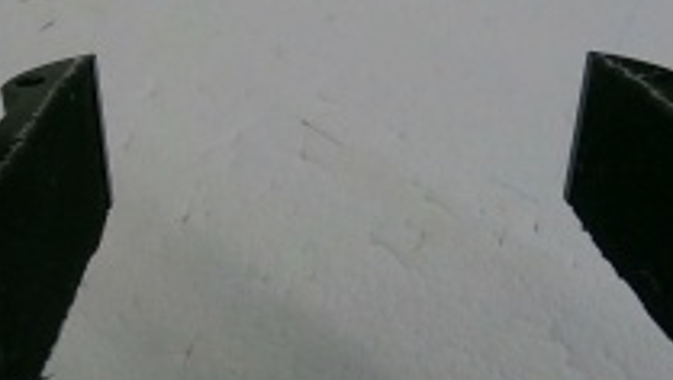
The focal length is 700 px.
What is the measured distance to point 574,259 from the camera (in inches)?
6.94

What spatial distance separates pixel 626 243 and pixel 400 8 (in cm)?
13.7

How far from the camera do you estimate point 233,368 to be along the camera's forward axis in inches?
5.95

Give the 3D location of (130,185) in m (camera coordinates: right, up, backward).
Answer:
(-0.052, 0.001, -0.173)

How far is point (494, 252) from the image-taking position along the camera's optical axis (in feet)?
0.57

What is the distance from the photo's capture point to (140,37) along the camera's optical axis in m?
0.20

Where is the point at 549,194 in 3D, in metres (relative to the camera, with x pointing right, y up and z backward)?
(0.054, -0.001, -0.186)

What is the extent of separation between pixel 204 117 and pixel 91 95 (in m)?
0.08

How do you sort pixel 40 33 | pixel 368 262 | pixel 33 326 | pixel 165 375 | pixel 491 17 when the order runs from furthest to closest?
pixel 491 17 > pixel 40 33 > pixel 368 262 > pixel 165 375 > pixel 33 326

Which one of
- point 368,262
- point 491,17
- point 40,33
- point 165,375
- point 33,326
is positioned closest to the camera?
point 33,326

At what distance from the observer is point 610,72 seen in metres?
0.10

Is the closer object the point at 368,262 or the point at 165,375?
the point at 165,375

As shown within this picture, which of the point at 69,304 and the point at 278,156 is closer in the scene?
the point at 69,304

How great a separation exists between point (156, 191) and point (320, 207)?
0.135 feet

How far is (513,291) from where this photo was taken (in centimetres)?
17.0

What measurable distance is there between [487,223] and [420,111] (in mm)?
38

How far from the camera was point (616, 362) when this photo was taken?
162 millimetres

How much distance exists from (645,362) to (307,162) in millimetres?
90

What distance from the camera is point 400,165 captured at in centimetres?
18.6

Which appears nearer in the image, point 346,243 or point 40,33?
point 346,243

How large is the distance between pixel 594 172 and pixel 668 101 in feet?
0.07

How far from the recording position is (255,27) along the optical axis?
0.21m

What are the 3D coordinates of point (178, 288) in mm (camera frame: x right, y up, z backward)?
(-36, -22, -160)
